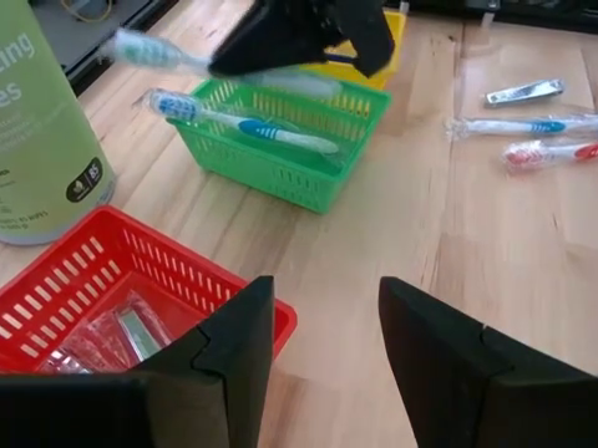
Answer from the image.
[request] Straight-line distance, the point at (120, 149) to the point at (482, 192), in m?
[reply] 0.329
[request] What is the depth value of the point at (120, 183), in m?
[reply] 0.350
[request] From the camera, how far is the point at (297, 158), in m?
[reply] 0.364
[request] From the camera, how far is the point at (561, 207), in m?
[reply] 0.335
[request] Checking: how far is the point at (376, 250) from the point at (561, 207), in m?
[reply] 0.164
